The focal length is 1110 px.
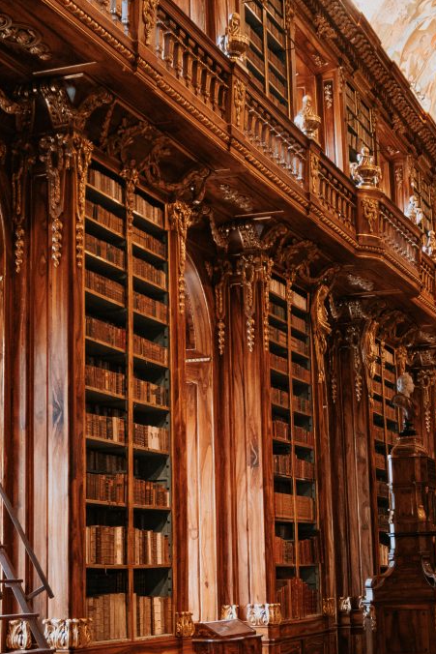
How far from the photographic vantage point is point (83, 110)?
7016mm

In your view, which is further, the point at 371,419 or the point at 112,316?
the point at 371,419

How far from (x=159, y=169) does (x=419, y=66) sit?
10209mm

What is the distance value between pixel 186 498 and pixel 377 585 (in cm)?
309

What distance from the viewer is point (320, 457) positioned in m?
11.1

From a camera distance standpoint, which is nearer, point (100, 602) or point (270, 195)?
point (100, 602)

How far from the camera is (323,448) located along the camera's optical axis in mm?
11298

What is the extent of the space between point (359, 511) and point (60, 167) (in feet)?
22.1

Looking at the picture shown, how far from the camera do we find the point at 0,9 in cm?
598

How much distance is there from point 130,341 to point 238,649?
2438mm

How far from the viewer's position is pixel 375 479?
41.9 feet

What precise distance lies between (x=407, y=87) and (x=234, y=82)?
269 inches

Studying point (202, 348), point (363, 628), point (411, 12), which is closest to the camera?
point (202, 348)

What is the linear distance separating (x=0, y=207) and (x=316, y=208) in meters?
3.69

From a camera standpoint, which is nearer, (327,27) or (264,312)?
(264,312)

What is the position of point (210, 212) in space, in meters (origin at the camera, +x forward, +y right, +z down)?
(9.50, -0.06, -0.97)

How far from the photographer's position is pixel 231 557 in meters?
9.49

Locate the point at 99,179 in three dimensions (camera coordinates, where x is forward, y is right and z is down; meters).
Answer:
(7.49, -0.79, -0.98)

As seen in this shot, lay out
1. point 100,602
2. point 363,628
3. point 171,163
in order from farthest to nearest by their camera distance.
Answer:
point 363,628, point 171,163, point 100,602

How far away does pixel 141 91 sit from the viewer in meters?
7.05

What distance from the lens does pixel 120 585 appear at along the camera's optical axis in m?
7.44

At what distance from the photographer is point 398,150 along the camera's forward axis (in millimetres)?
15309

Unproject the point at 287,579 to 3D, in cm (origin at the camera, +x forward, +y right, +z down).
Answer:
(1010, 64, 231)
